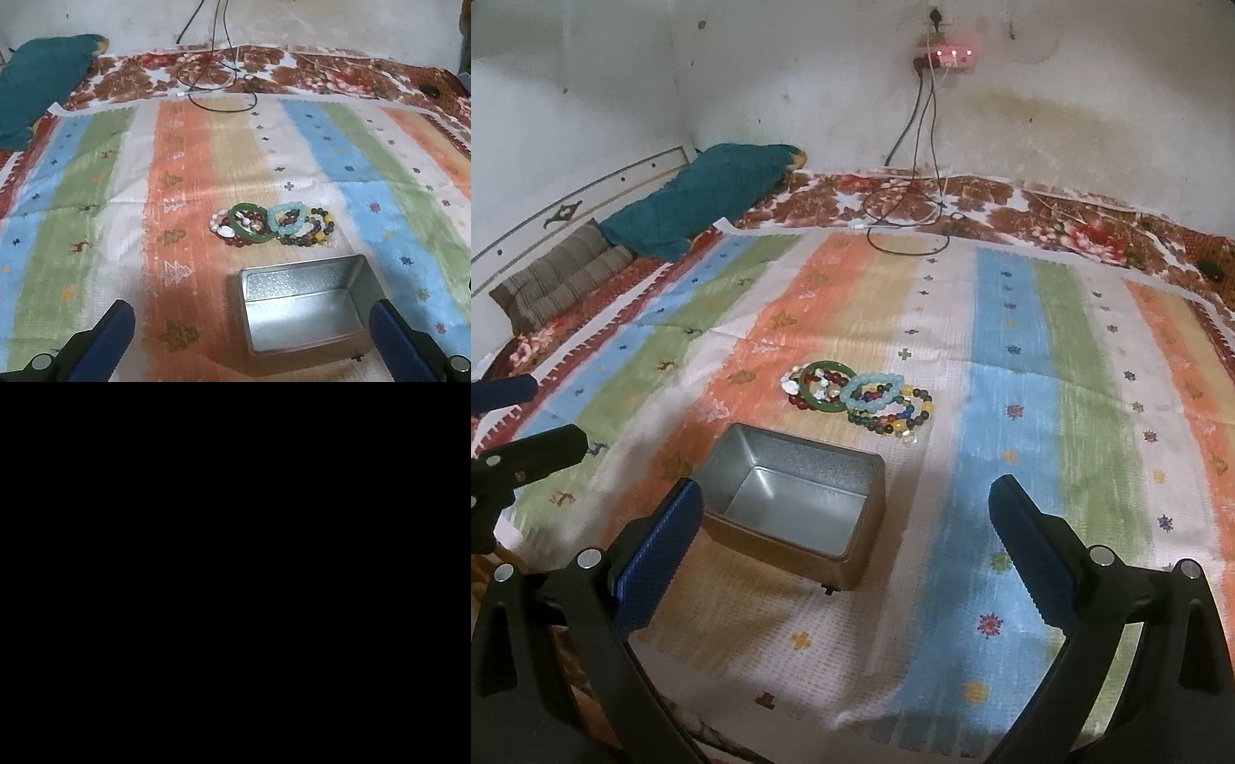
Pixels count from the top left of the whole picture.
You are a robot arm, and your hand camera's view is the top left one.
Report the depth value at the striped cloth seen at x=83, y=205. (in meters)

It's roughly 0.439 meters from the lens.

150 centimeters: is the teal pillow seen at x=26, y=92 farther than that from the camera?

no

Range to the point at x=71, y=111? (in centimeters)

The camera is 74.0 centimeters from the point at x=71, y=111.

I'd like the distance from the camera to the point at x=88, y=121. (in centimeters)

Depth: 68.4 centimeters.

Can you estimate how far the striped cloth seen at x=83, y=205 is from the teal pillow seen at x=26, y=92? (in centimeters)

53.9 centimeters or so.

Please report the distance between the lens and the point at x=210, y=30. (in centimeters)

I'd say 100.1 centimeters.

